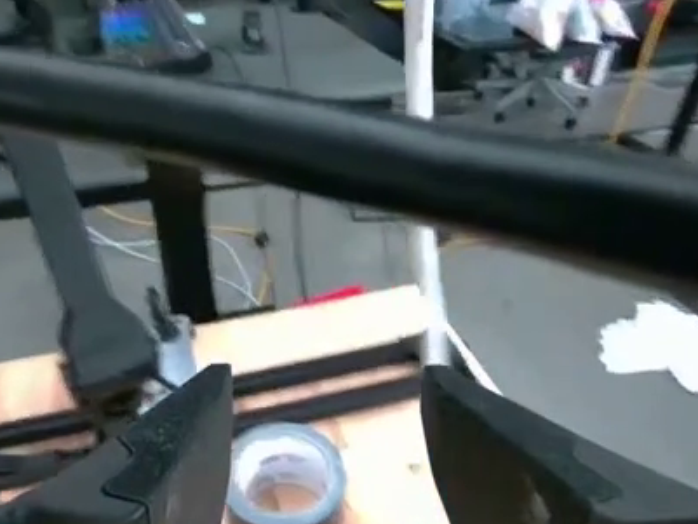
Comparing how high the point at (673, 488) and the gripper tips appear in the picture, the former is lower.
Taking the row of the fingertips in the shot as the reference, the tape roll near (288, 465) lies below it.
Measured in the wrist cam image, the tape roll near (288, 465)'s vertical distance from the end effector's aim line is 279mm down.
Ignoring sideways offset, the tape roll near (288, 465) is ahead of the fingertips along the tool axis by 334mm.
